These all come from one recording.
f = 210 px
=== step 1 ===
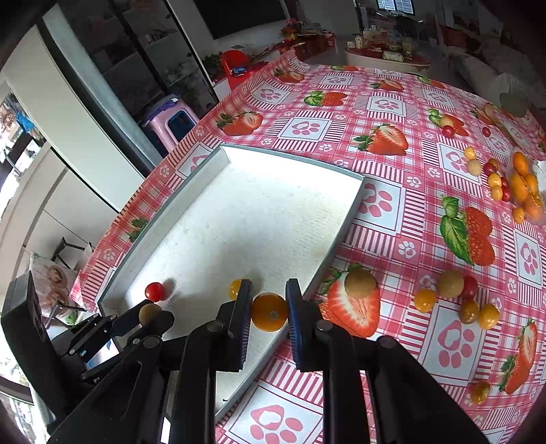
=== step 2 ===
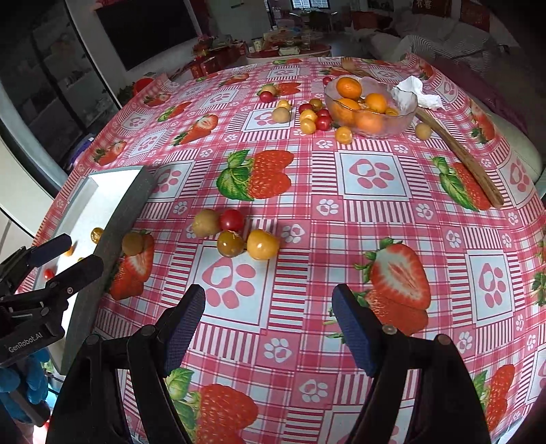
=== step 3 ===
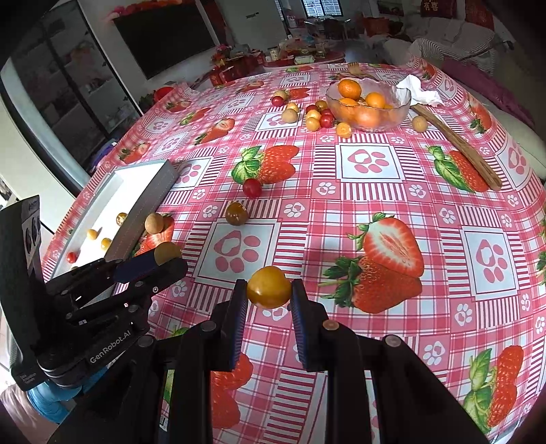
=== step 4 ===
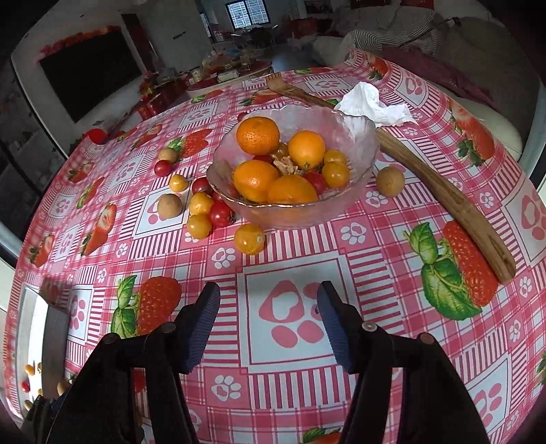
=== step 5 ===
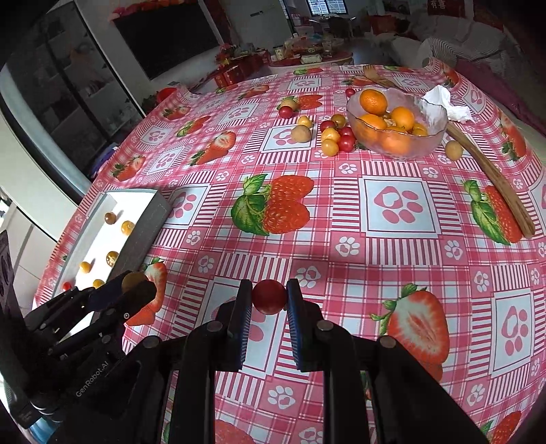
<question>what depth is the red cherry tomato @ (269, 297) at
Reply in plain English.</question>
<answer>That's 0.109 m.</answer>
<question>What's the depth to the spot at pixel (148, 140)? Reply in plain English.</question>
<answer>The spot at pixel (148, 140) sits about 0.453 m away.</answer>
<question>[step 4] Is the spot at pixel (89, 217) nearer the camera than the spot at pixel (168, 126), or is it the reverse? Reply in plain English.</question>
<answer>The spot at pixel (89, 217) is closer.</answer>
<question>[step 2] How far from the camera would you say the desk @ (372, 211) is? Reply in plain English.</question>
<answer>Its depth is about 0.172 m.</answer>
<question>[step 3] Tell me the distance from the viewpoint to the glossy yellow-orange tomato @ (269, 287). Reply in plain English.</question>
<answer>0.106 m from the camera.</answer>
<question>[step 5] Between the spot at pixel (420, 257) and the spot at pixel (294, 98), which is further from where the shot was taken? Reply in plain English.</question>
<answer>I think the spot at pixel (294, 98).</answer>
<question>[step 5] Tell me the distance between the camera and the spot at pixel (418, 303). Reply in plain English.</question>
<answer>Estimated at 0.118 m.</answer>
